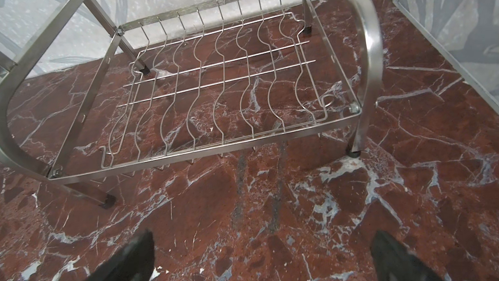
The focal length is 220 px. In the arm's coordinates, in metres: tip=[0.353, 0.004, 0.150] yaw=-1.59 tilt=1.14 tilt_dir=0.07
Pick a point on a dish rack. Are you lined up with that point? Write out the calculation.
Dish rack: pixel (189, 113)
Spot straight below the gripper: (291, 272)
Offset right in the image ≈ -0.142 m
Offset up in the image ≈ 0.190 m
Image right, in the arm's axes = (cos(yaw), sin(yaw)) = (cos(-1.59), sin(-1.59)) = (-0.019, -1.000)
Image up, in the arm's axes = (-sin(yaw), cos(yaw)) = (1.000, -0.019)
Move = offset right × image right + offset up × image up = -0.142 × (-0.019, -1.000) + 0.190 × (1.000, -0.019) = (0.193, 0.138) m
New position = tip + move = (0.353, 0.004) + (0.193, 0.138) = (0.546, 0.142) m
Length of the move = √(0.193² + 0.138²) = 0.237 m
Lined up (within 0.02 m)? 0.237 ≥ 0.02, so no
